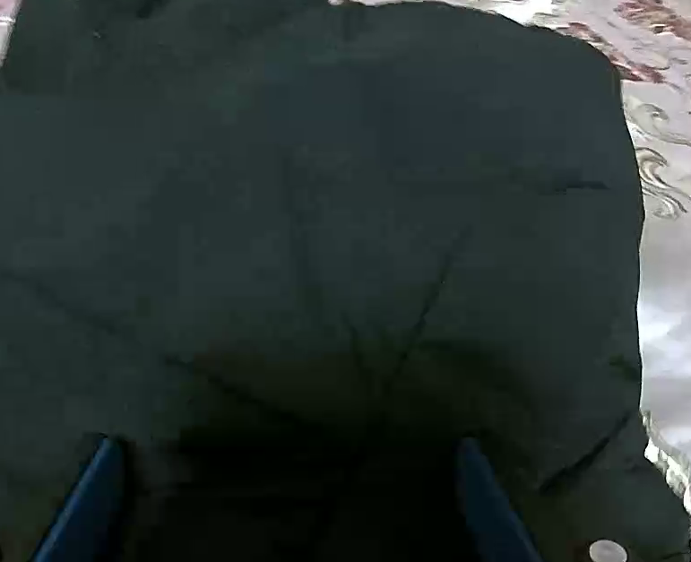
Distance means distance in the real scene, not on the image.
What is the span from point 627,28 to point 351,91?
1.877ft

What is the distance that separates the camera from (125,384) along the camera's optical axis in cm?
14.0

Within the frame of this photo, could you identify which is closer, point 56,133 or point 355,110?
point 355,110

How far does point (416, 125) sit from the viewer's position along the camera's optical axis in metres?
0.192

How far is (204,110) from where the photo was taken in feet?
0.722

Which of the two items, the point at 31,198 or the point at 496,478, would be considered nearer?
the point at 496,478

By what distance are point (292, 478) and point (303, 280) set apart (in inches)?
2.20

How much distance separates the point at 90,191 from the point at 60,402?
9.2 centimetres

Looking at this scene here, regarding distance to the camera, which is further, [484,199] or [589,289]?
[484,199]

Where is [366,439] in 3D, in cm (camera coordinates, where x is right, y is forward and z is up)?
(0.5, 12.6, -3.7)

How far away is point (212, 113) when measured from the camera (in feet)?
0.715

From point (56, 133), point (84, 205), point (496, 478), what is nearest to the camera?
point (496, 478)

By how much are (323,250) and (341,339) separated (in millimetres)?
30

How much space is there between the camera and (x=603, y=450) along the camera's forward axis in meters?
0.119

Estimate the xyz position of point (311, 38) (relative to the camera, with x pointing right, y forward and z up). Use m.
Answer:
(-0.014, 0.243, 0.115)

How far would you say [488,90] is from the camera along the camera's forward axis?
0.650 feet

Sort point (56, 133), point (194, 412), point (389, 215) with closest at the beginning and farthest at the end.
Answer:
point (194, 412)
point (389, 215)
point (56, 133)

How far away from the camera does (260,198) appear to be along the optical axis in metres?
0.177

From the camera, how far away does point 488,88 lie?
0.199 m

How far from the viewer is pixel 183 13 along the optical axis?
28.1 centimetres

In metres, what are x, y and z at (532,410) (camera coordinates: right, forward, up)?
(0.046, 0.125, -0.030)

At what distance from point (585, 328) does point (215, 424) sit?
9.9 cm

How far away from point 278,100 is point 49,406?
0.144m
